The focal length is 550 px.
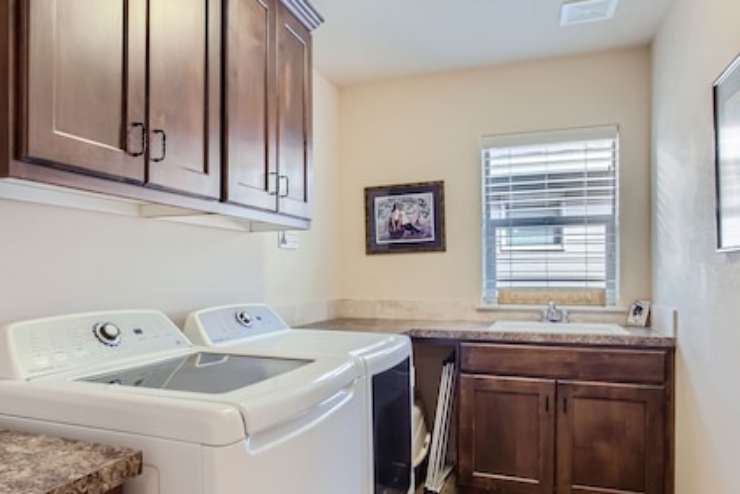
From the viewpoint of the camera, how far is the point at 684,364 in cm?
239

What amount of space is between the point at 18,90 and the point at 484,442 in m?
2.48

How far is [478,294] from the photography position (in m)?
3.43

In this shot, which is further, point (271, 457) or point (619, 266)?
point (619, 266)

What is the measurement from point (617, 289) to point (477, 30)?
62.6 inches

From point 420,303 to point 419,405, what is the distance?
64cm

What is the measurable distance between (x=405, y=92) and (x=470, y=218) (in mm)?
914

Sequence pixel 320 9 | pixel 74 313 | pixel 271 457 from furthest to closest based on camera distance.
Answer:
1. pixel 320 9
2. pixel 74 313
3. pixel 271 457

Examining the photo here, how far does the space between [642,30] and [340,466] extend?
2745mm

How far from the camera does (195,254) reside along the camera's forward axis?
2123 mm

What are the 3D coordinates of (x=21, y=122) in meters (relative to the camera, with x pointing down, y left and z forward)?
(-0.24, 0.68, 1.04)

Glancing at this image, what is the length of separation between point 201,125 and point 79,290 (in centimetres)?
60

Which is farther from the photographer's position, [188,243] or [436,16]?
[436,16]

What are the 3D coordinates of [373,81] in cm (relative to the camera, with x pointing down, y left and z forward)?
(-105, -1, 367)

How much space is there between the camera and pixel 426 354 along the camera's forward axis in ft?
11.3

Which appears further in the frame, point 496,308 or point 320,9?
point 496,308

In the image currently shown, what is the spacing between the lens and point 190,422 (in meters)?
0.93

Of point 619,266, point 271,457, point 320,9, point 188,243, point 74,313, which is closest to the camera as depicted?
point 271,457

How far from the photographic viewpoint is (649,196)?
317cm

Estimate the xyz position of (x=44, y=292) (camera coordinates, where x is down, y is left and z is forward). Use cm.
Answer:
(12, 89, 143)

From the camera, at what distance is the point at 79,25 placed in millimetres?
1203

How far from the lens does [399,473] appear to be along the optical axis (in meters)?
2.02

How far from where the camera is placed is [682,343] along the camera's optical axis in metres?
2.43
